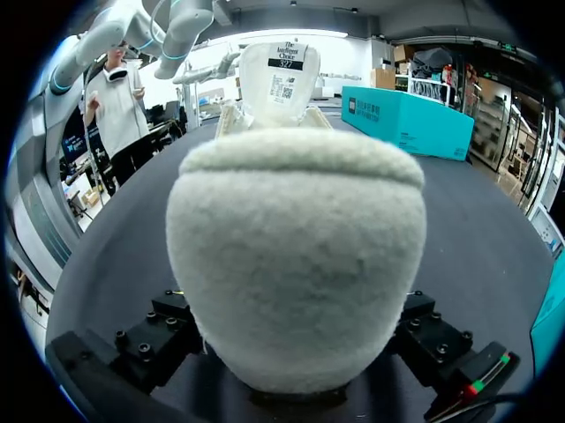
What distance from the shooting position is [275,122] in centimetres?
14.3

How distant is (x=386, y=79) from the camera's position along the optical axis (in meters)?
1.825

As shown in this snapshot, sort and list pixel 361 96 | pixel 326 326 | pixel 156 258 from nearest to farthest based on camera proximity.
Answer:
pixel 326 326
pixel 156 258
pixel 361 96

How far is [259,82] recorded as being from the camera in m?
0.130

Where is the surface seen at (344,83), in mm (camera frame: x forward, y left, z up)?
(3145, -1081, 2901)

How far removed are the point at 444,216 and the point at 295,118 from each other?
217 millimetres

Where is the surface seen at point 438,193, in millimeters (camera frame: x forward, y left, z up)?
(226, -225, 37)

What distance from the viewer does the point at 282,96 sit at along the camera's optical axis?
13.6 cm

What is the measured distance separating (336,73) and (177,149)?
13.209ft

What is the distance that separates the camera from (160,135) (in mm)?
1295

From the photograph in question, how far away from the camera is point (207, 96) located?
3.272 meters

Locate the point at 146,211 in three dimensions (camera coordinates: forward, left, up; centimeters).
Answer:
(21.7, 22.7, 0.8)

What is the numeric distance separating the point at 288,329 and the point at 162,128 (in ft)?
6.628

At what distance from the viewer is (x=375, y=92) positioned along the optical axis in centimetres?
35.2

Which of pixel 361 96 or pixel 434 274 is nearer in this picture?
pixel 434 274

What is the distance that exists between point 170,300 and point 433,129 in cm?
50.6

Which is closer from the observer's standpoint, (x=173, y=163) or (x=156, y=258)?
(x=156, y=258)

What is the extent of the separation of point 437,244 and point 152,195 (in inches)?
16.51

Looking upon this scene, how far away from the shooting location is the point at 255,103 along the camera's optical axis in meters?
0.136

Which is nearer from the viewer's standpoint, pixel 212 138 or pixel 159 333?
pixel 159 333

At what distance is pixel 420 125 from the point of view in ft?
0.989

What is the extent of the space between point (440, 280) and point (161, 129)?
2028 mm

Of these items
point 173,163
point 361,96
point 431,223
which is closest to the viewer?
point 431,223
